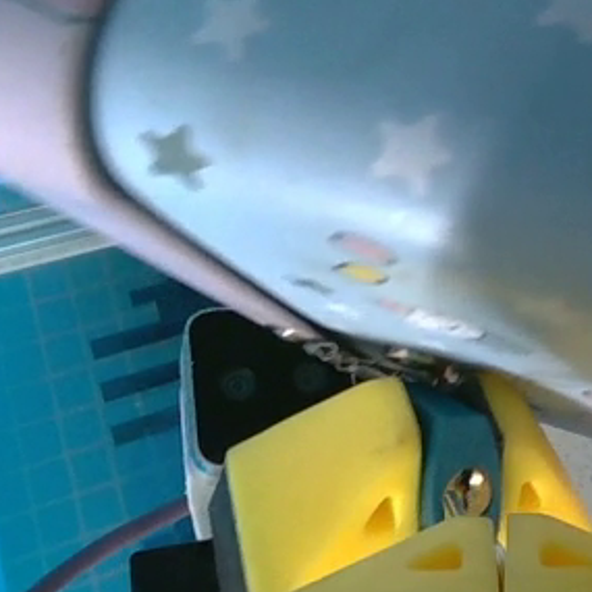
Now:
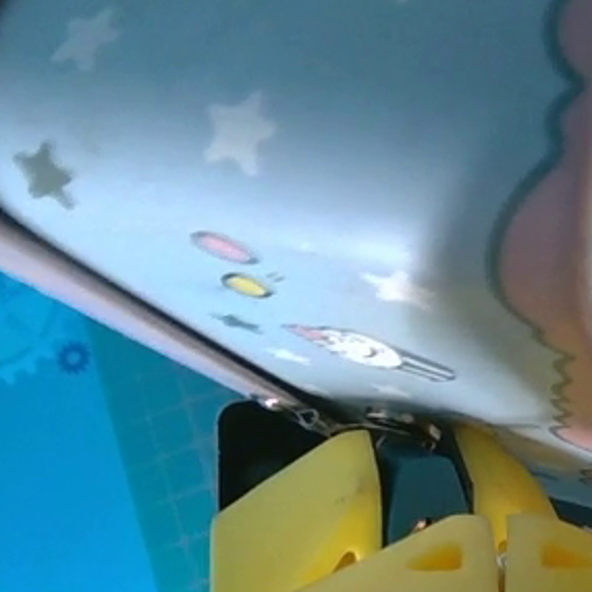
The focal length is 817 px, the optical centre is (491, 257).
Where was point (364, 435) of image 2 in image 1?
moved
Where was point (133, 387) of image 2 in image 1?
[19, 478]
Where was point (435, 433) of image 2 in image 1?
moved
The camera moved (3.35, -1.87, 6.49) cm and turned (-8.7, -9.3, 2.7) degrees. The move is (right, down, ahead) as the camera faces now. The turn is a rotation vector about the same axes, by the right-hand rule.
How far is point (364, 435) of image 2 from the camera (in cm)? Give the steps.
Match in image 1: it moved, so can't triangulate
Depth by eye ~ 12.2 cm
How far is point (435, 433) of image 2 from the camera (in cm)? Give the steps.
Match in image 1: it moved, so can't triangulate
Depth by eye ~ 12.3 cm
